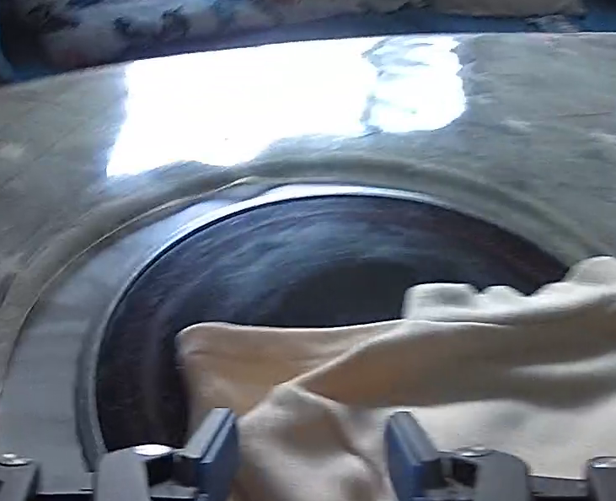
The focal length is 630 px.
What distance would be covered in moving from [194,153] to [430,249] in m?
0.151

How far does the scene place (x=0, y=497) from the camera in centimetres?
7.7

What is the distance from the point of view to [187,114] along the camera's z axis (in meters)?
0.405

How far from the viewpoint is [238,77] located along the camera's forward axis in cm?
45.8

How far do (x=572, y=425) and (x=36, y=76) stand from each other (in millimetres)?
1321

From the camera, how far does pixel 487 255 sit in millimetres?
302

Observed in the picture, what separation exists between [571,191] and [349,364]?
214mm

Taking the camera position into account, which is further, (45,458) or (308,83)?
(308,83)

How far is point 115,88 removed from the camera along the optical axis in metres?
0.437

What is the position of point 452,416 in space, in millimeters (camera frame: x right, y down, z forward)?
(48, 55, 200)

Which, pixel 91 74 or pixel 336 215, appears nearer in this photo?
pixel 336 215

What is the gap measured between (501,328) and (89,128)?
0.949 ft

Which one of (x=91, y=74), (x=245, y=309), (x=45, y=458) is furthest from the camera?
(x=91, y=74)

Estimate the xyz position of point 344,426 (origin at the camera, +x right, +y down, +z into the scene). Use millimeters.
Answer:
(11, 56, 193)

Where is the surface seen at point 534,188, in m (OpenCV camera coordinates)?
(0.133, -0.037, 0.350)

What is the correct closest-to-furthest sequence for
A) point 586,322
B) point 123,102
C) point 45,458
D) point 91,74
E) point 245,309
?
point 45,458 → point 586,322 → point 245,309 → point 123,102 → point 91,74

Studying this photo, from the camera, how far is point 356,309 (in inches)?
10.46

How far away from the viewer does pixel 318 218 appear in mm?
317

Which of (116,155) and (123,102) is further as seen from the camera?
(123,102)

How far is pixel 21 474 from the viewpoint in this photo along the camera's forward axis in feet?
0.285

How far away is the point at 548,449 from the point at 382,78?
0.341 metres

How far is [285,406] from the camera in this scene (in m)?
0.195

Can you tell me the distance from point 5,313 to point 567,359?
0.754ft
